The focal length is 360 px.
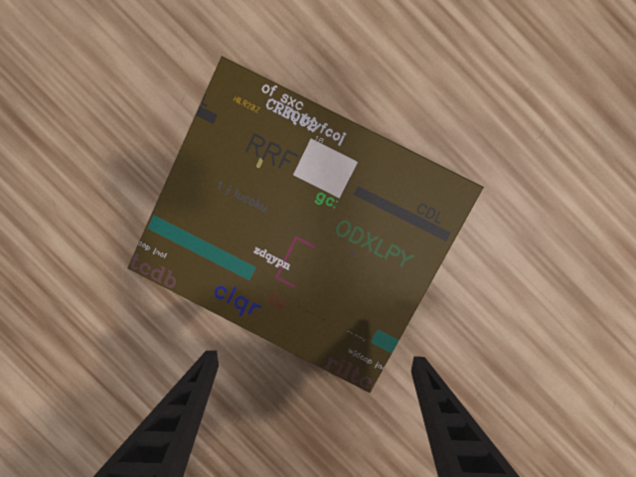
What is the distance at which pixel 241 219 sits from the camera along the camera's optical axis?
0.179 m

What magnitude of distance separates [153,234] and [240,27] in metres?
0.124

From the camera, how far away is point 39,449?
23.3cm

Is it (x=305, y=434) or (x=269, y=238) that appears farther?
(x=305, y=434)

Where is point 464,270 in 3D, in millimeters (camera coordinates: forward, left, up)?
(205, -84, -18)

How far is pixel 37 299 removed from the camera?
0.733 ft

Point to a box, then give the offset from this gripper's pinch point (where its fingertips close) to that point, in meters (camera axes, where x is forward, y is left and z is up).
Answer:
(301, 225), offset (0.041, 0.007, 0.053)

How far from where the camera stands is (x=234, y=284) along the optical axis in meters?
0.182

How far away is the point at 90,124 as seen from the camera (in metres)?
0.211

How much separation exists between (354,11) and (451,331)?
0.617 ft

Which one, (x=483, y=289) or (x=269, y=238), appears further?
(x=483, y=289)

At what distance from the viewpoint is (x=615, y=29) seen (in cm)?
18.8

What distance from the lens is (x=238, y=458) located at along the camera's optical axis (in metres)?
0.224

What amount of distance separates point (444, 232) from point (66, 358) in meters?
0.240

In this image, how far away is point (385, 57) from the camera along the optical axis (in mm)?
197

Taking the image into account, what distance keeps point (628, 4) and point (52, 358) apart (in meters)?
0.387

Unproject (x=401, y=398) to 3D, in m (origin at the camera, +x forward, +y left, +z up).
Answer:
(0.214, -0.050, -0.096)
